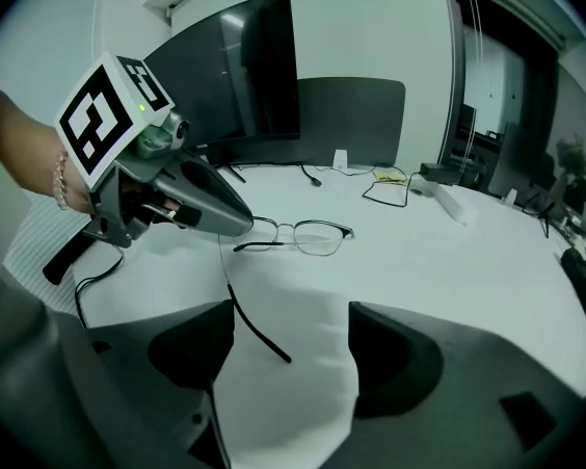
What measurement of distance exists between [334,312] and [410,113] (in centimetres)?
52.0

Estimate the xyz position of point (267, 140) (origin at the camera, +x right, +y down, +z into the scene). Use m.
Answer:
(-0.068, -0.252, 0.380)

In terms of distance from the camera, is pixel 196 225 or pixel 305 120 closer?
pixel 196 225

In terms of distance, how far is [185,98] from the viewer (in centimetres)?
31.6

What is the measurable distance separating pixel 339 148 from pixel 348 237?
33.1cm

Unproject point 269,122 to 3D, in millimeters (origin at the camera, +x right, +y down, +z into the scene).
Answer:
(-58, -286, 343)

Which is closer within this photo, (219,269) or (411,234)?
(219,269)

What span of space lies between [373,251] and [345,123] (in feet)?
1.210

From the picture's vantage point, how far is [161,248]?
0.728ft

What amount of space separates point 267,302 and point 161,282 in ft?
0.492

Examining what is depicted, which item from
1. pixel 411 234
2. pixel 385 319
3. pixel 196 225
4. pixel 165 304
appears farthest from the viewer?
pixel 411 234

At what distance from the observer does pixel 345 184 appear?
366 millimetres

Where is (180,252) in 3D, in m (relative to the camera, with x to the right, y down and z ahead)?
(-0.176, 0.030, 0.214)

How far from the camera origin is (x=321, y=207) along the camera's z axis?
0.953 feet

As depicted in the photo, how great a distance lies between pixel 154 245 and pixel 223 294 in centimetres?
18.9

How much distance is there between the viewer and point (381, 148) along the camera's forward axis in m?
0.382

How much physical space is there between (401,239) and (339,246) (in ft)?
0.328

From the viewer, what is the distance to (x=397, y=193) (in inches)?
12.73

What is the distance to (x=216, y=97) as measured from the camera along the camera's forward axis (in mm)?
313

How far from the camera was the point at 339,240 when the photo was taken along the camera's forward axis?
21.9cm

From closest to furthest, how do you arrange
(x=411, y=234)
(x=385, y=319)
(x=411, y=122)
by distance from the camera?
(x=385, y=319) → (x=411, y=234) → (x=411, y=122)

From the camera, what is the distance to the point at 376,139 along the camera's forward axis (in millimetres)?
371
